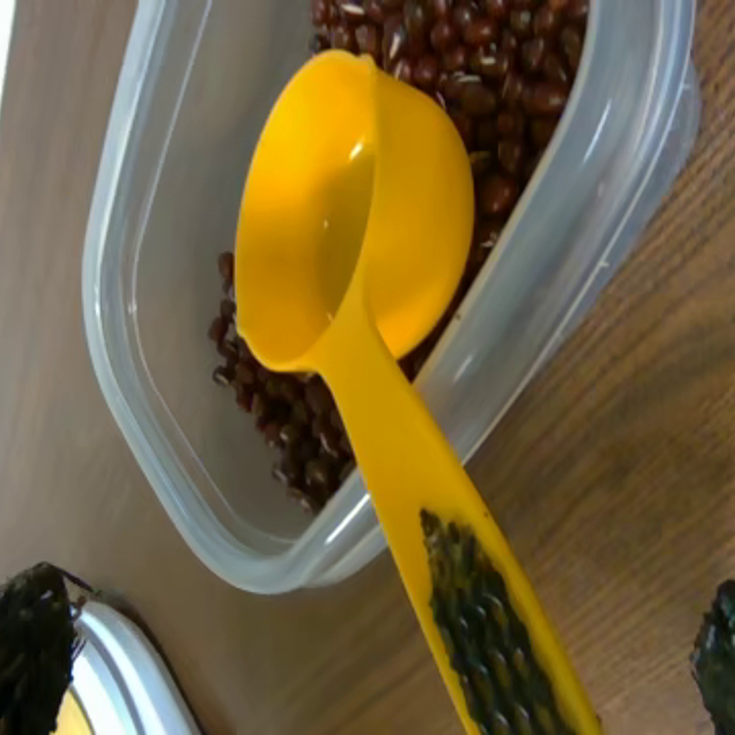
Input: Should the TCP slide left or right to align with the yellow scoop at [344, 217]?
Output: left
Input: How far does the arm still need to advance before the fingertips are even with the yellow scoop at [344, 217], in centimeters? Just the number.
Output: 8.2
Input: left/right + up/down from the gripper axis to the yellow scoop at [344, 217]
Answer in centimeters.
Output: left by 1.2 and up by 3.9
